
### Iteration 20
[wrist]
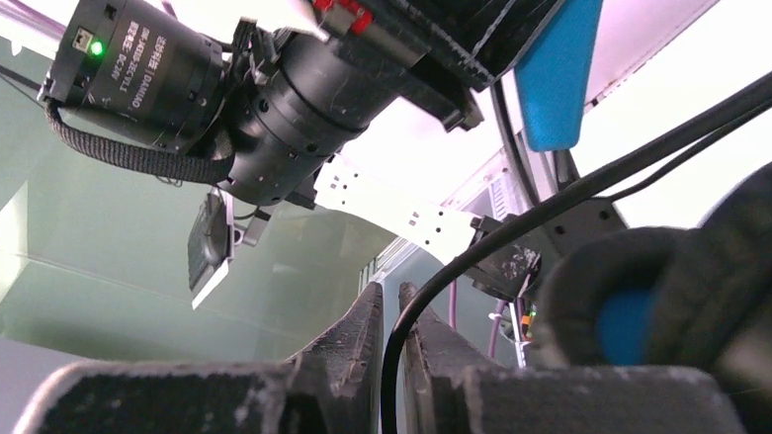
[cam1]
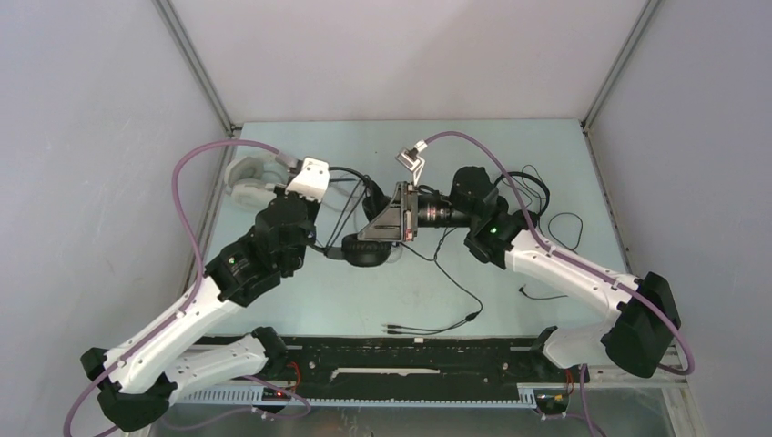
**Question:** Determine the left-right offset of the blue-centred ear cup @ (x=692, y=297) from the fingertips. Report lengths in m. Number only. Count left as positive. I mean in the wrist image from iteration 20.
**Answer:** -0.071


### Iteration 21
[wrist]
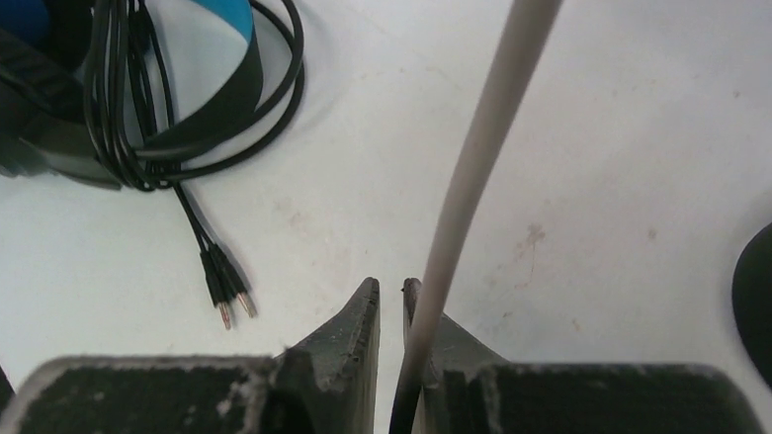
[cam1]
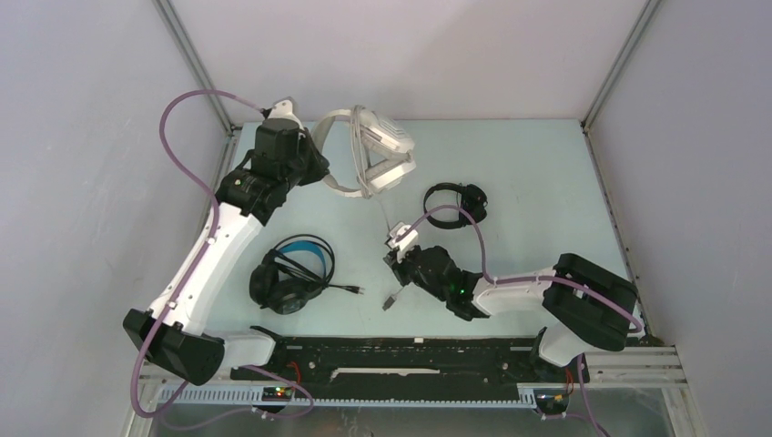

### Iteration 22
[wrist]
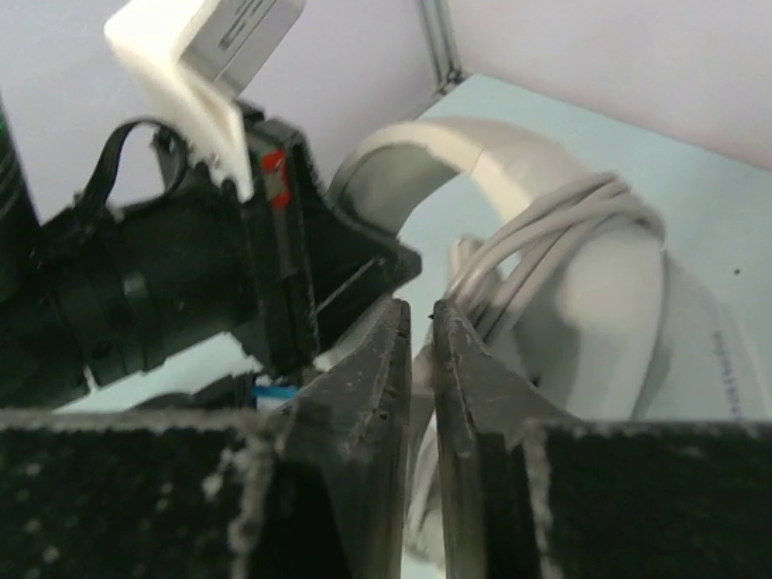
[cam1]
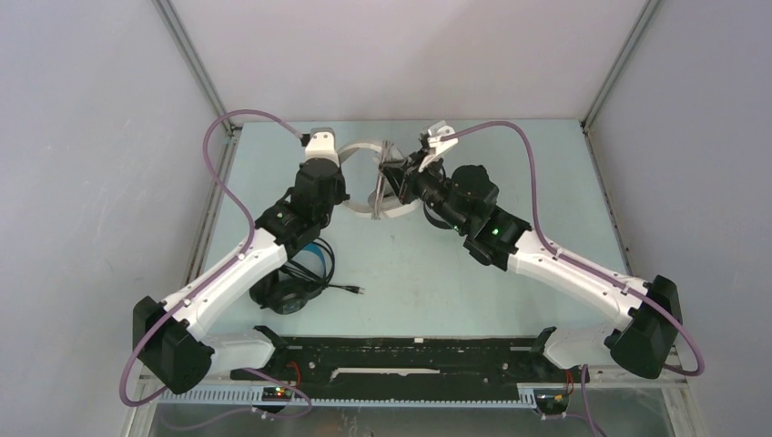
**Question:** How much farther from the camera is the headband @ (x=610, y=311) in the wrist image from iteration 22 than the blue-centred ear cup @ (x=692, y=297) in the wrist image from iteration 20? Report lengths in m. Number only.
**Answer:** 0.046

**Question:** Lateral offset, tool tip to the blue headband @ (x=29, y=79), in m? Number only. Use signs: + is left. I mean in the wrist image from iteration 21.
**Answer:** +0.172

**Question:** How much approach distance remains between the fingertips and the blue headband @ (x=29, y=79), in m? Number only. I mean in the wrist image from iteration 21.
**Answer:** 0.104

